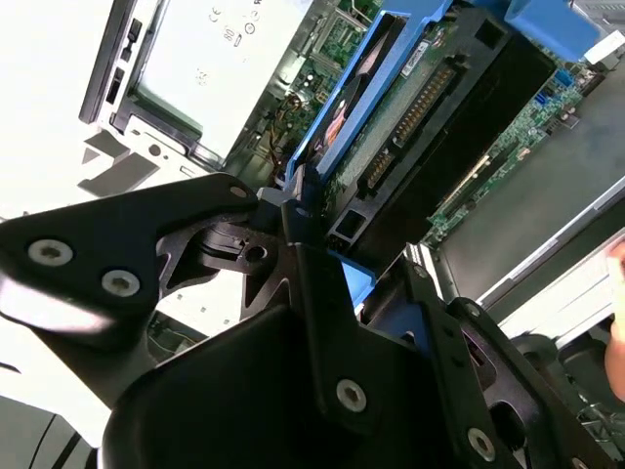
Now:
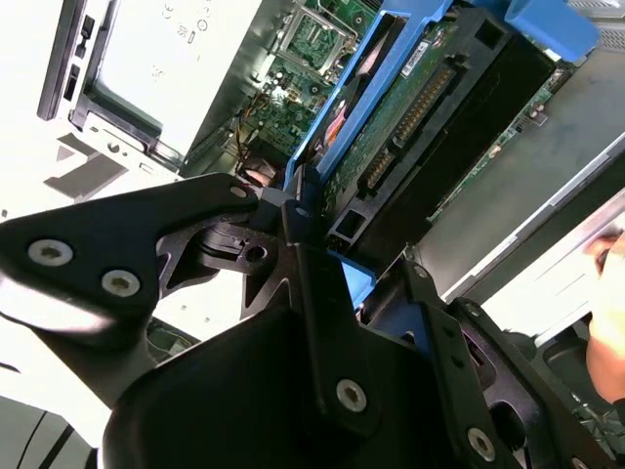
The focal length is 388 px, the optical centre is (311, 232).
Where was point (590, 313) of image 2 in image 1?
[612, 314]
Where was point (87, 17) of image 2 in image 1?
[134, 20]
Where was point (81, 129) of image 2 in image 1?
[122, 132]
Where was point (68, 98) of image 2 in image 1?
[111, 101]
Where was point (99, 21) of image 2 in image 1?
[146, 25]
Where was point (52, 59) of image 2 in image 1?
[97, 62]
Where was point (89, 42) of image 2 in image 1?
[135, 45]
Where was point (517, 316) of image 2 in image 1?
[538, 317]
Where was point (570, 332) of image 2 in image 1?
[588, 335]
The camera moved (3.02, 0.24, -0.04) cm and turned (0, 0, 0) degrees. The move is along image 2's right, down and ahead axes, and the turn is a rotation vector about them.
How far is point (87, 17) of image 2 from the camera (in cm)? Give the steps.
In image 1: (134, 20)
Lens distortion: small
Corrected for the turn = (134, 20) rotated by (0, 0, 0) degrees = (134, 20)
Shift in x = 134 - 87 = 47 px
Pixels from centre = 134 - 311 = -177 px
Depth = (focal length × move right - pixels from centre × move ahead) / shift = (388 × 3.02 - (-177) × (-0.04)) / 47 = (1171.76 - 7.08) / 47 = 1164.68 / 47 = 24.8 cm
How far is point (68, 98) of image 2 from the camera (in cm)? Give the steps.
In image 1: (111, 101)
Lens distortion: small
Corrected for the turn = (111, 101) rotated by (0, 0, 0) degrees = (111, 101)
Shift in x = 111 - 68 = 43 px
Pixels from centre = 111 - 311 = -200 px
Depth = (focal length × move right - pixels from centre × move ahead) / shift = (388 × 3.02 - (-200) × (-0.04)) / 43 = (1171.76 - 8) / 43 = 1163.76 / 43 = 27.1 cm
